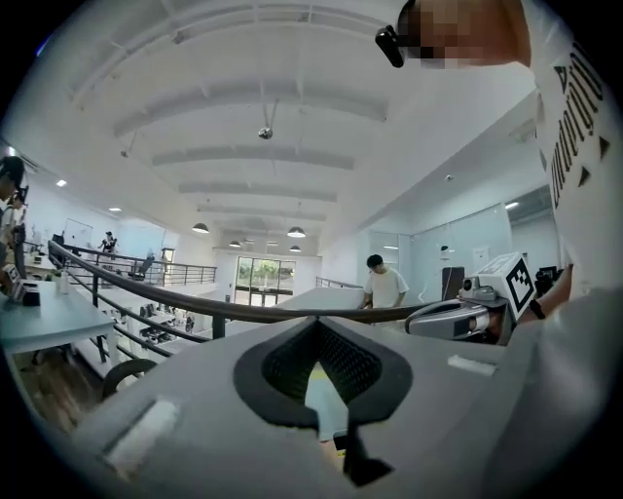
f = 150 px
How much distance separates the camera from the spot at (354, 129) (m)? roughly 2.417 metres
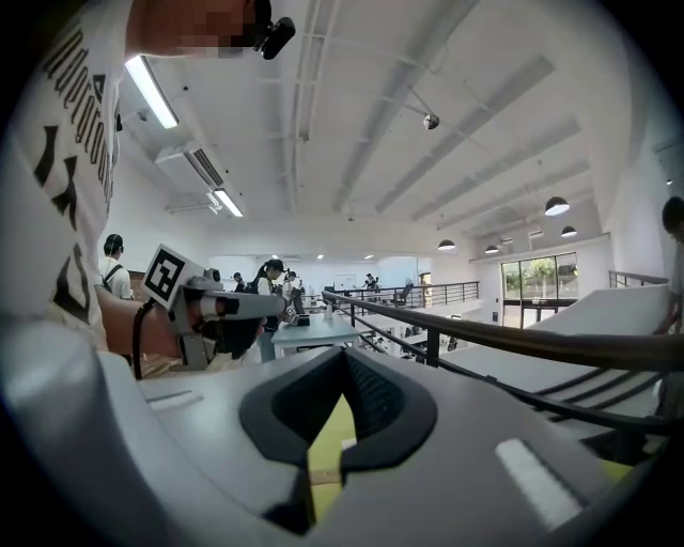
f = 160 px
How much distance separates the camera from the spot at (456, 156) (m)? roughly 2.797 metres
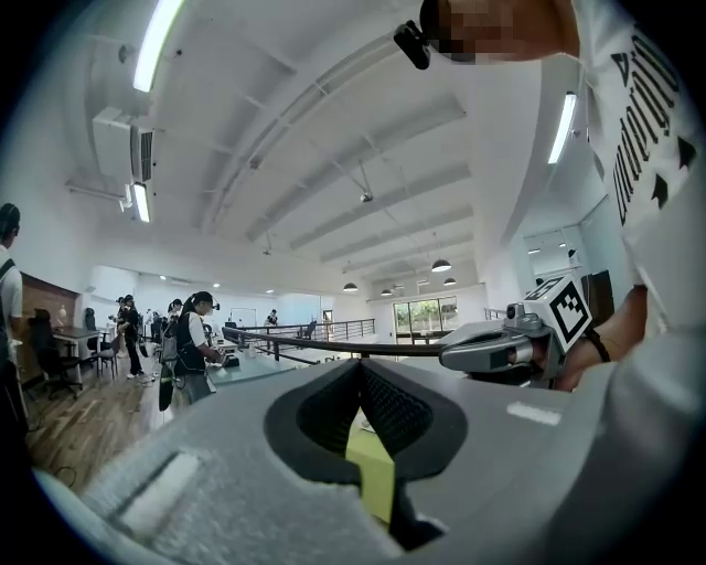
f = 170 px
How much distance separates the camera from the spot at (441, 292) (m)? roughly 6.423 metres
